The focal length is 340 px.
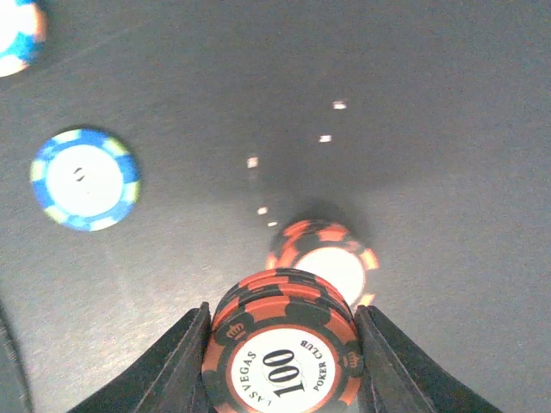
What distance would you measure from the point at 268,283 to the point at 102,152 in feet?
0.293

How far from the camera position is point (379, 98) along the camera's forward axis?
0.434ft

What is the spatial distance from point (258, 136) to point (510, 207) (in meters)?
0.113

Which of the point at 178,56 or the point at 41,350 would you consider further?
the point at 41,350

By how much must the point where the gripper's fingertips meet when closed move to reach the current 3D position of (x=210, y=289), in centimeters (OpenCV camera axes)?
(-3.0, 0.3, 5.2)

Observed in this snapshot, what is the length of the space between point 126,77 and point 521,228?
0.176 meters

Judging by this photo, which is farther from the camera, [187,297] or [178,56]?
[187,297]

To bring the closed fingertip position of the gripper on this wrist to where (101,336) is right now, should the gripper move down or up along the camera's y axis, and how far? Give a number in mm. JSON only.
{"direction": "down", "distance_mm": 25}

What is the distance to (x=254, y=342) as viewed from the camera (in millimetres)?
77

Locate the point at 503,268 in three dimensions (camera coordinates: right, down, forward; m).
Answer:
(0.104, 0.027, 0.150)

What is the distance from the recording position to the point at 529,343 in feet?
0.523

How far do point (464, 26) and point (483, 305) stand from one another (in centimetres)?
12.0

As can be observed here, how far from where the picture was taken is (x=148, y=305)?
0.484 feet

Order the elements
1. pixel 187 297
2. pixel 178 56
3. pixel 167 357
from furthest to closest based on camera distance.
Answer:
pixel 187 297, pixel 178 56, pixel 167 357

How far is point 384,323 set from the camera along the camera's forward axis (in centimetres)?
7.8

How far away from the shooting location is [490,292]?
0.153 metres

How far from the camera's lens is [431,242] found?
14.6cm

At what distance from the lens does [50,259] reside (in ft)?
0.463

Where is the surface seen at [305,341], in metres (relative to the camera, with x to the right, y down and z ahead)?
(0.008, 0.031, 0.078)

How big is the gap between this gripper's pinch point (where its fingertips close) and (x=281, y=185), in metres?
0.060

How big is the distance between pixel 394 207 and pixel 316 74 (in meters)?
0.063

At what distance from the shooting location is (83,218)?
0.443 ft

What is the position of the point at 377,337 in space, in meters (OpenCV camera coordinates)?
(0.023, 0.029, 0.074)

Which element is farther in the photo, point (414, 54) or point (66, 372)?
point (66, 372)

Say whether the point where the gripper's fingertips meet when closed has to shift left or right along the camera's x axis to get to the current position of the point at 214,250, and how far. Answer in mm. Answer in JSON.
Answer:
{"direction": "left", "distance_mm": 27}

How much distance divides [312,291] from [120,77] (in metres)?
0.107

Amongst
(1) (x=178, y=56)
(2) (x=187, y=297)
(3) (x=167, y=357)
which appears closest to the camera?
(3) (x=167, y=357)
